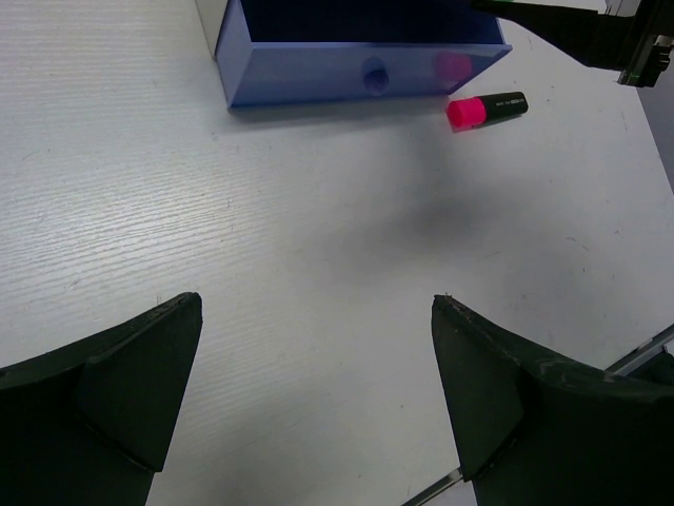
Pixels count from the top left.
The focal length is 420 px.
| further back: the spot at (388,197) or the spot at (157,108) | the spot at (388,197) |
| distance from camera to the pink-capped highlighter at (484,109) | 39.8 centimeters |
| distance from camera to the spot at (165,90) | 29.0 centimeters |
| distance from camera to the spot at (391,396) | 32.5 centimeters |
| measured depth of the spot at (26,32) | 26.0 centimeters |
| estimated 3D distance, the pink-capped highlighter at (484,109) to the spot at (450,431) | 29.8 centimeters |
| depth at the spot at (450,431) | 34.3 centimeters |
